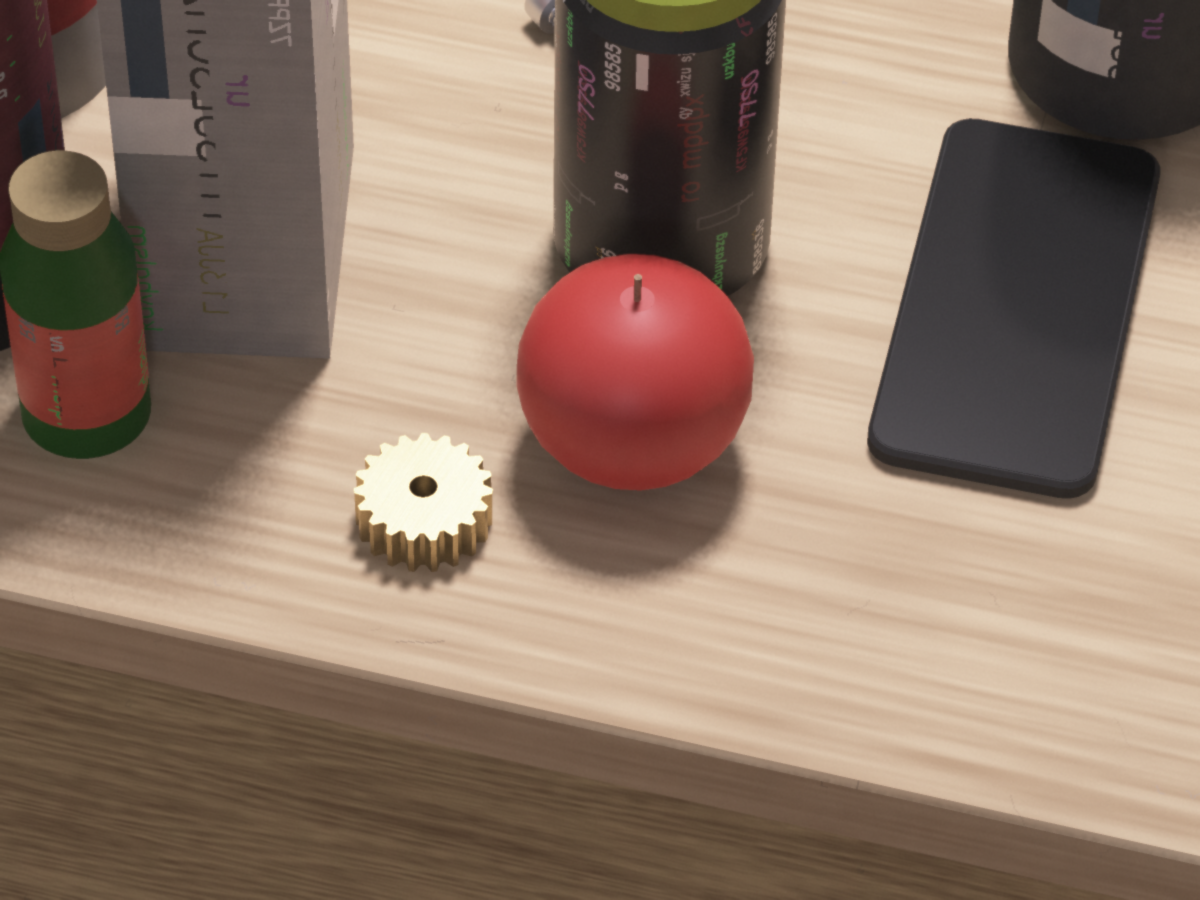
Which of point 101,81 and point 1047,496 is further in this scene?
point 101,81

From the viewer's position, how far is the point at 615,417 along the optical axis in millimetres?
1301

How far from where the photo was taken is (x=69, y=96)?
1.45 m

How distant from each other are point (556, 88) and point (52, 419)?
0.19 m

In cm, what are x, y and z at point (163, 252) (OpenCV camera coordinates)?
(-13.9, -6.3, 134.5)

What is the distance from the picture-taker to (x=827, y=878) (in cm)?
208.5

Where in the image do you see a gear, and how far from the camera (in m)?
(423, 502), 1.324 m

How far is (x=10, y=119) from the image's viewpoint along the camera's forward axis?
4.306ft

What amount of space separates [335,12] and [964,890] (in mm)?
861

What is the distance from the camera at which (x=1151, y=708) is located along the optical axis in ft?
4.25

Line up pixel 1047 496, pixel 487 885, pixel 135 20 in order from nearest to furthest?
1. pixel 135 20
2. pixel 1047 496
3. pixel 487 885

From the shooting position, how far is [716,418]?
1.31 metres

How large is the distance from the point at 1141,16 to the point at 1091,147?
0.190 feet

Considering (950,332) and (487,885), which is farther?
(487,885)

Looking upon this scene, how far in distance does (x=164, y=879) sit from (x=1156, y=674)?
0.88 m

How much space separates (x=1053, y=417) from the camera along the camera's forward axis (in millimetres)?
1360

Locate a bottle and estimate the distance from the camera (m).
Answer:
[73,310], 1.299 m

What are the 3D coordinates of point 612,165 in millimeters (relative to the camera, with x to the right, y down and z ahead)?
(4, -91, 1342)

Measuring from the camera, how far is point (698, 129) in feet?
4.35
